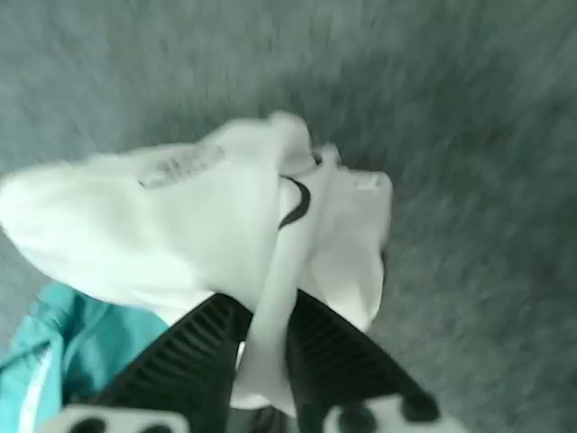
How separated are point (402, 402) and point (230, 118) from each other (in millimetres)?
190

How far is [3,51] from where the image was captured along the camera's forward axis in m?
0.271

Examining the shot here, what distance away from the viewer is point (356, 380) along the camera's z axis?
8.7 centimetres

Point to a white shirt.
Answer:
[179,226]

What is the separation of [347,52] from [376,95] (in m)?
0.027

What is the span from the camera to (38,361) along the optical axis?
225 millimetres

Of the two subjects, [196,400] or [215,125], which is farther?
[215,125]

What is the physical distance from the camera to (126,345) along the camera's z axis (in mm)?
234

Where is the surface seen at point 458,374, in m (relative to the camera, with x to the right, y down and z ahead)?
(0.089, 0.081, 0.212)

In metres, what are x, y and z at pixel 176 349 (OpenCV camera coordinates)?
(-0.026, 0.031, 0.096)

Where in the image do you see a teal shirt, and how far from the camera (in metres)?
(62,353), 0.217 metres

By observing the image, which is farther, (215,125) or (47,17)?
(47,17)

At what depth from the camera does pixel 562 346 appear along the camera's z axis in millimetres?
200

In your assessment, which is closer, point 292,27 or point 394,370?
point 394,370

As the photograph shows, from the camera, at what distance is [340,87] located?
0.717 feet

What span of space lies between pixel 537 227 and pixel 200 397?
18.5 centimetres

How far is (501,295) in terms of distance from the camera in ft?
0.673

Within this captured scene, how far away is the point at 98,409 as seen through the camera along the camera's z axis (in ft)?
0.250

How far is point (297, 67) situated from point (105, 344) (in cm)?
18.6
